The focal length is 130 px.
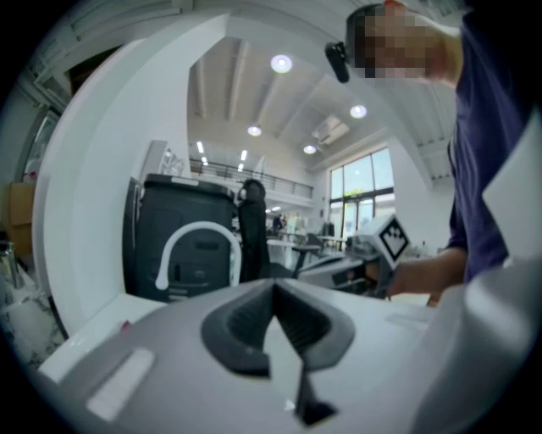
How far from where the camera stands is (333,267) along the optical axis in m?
0.177

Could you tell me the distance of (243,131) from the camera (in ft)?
16.813

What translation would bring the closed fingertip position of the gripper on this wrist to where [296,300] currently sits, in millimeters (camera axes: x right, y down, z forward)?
(8, 1, -35)

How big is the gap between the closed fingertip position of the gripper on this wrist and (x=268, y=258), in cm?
71.7

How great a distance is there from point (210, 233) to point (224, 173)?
18.784ft

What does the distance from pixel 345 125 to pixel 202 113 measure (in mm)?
5827

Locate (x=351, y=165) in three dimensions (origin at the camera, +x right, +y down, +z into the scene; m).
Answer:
(3.584, -2.389, 5.022)

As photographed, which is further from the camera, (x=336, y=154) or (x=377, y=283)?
(x=336, y=154)

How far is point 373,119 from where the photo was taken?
315.4 centimetres

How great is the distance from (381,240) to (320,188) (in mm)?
6899

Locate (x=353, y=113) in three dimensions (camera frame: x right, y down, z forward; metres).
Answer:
(2.644, -3.419, 3.016)

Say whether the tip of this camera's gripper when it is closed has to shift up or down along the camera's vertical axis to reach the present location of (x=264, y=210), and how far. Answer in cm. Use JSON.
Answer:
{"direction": "up", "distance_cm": 9.7}

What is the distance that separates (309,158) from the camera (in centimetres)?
656.2

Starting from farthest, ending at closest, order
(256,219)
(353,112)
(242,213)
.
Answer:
(353,112), (242,213), (256,219)

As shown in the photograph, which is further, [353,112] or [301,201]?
[301,201]

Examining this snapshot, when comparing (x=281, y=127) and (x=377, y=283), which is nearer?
(x=377, y=283)

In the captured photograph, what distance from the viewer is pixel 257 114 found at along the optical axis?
4545mm

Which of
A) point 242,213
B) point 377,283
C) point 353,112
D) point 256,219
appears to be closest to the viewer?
point 377,283

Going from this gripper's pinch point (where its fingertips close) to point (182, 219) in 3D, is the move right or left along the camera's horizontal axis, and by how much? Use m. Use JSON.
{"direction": "left", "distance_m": 0.453}

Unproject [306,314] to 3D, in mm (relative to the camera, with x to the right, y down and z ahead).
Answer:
(21, 59, 65)

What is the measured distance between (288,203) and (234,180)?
285.8cm

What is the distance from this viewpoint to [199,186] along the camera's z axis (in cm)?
54.3

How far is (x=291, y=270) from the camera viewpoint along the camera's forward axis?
1159 mm

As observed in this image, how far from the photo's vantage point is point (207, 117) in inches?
174.91

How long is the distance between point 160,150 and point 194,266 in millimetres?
1898

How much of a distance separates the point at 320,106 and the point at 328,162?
2.795 meters

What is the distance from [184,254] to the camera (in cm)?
55.1
